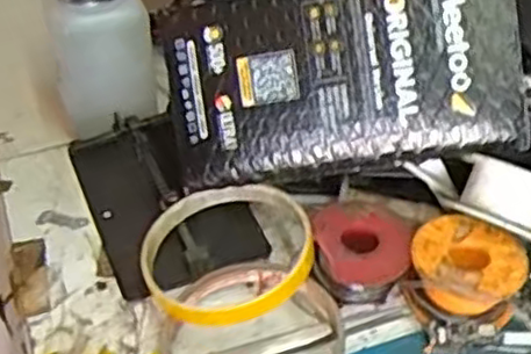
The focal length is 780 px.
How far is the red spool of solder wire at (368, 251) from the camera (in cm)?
38.8
